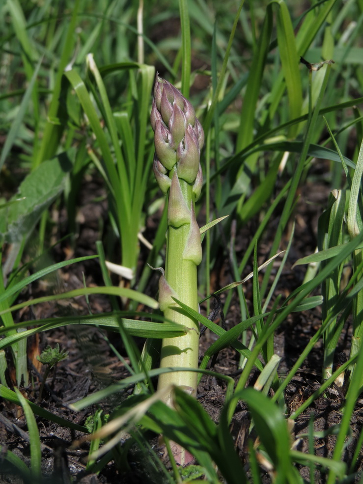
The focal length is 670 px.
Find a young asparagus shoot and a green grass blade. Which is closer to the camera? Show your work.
Young asparagus shoot: pixel (180, 223), depth ~ 27.6 cm
Green grass blade: pixel (255, 85), depth ~ 36.2 cm
Comparison: 27.6 < 36.2
Answer: young asparagus shoot
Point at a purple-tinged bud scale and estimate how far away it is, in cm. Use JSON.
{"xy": [193, 240], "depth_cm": 27.5}
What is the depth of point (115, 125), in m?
0.36
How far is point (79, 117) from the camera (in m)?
0.40
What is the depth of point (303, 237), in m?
0.45
